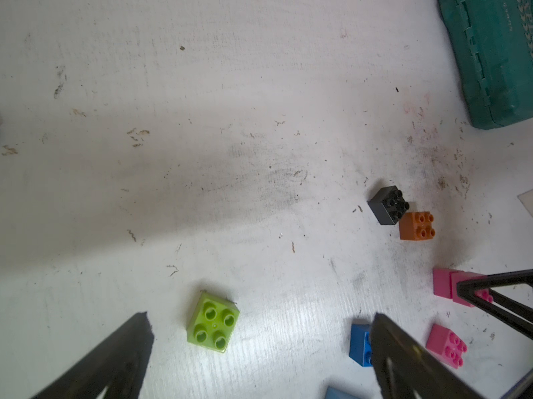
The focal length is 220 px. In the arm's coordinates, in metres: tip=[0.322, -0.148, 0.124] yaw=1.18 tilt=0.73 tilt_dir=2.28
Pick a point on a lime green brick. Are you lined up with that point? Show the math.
Lime green brick: pixel (214, 322)
Going straight down, the gripper lands at: (214, 280)
Error right in the picture ≈ -0.003 m
Error up in the picture ≈ -0.026 m
Picture right, in the arm's axes = (cos(yaw), sin(yaw)) = (cos(1.18), sin(1.18)) = (0.381, 0.925)
Picture up, in the arm's axes = (-sin(yaw), cos(yaw)) = (-0.925, 0.381)
Move = error right * picture right + error up * picture up = -0.003 * (0.381, 0.925) + (-0.026) * (-0.925, 0.381) = (0.023, -0.013) m
Goal = tip + move = (0.322, -0.148) + (0.023, -0.013) = (0.345, -0.161) m
Distance to move = sqrt(0.023^2 + (-0.013)^2) = 0.026 m
Lined up (within 0.02 m)? 0.026 >= 0.02, so no
